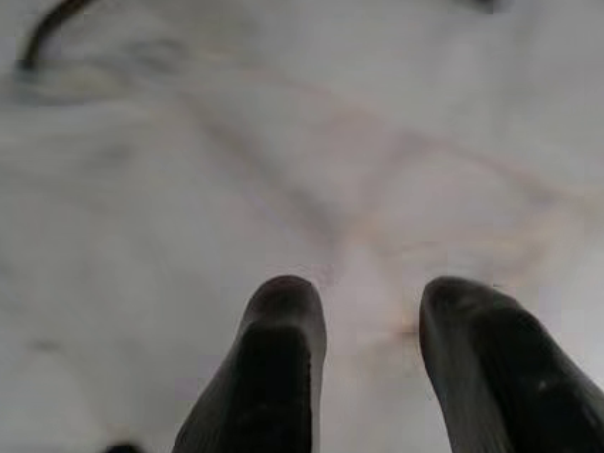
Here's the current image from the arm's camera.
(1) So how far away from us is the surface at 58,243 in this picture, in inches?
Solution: The surface at 58,243 sits about 30.7 in away.
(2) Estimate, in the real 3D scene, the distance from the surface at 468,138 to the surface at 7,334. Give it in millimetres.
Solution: Estimated: 657 mm.
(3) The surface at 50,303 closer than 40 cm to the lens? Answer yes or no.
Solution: no
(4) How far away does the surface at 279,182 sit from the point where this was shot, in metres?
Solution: I'd estimate 0.758 m.
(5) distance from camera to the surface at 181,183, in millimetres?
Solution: It's roughly 776 mm from the lens.
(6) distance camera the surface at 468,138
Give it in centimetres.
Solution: 74.2 cm from the camera.
